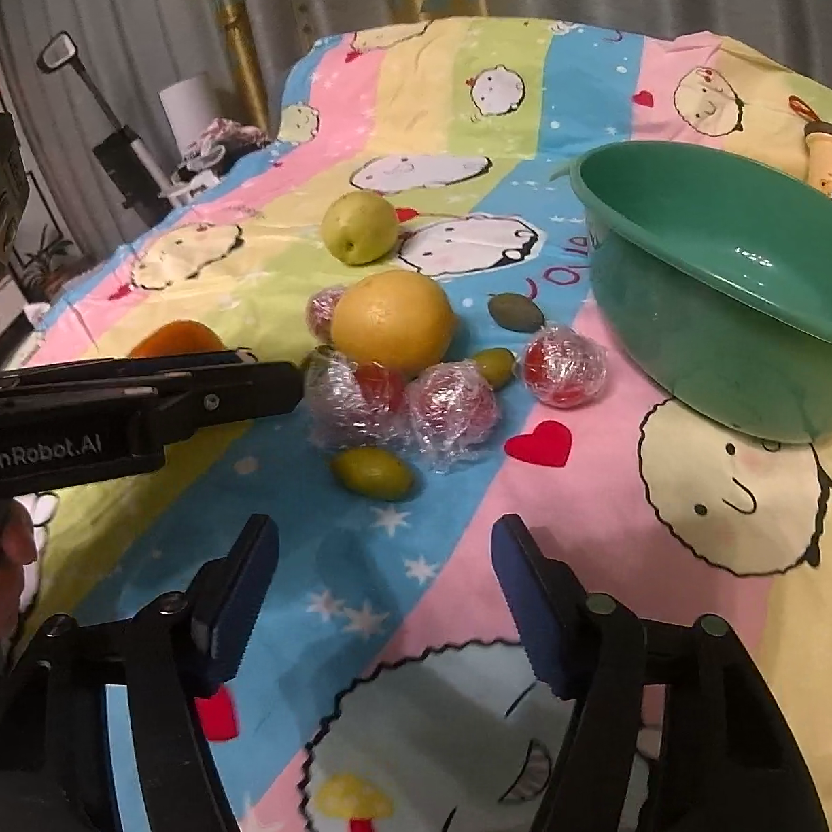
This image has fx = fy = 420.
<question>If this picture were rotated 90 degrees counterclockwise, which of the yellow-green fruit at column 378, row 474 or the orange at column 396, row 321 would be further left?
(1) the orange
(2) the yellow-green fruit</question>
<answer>(1) the orange</answer>
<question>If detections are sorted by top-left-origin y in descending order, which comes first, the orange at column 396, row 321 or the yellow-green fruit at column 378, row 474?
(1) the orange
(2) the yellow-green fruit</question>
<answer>(2) the yellow-green fruit</answer>
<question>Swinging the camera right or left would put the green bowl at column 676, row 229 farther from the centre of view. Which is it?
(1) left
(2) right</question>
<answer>(1) left</answer>
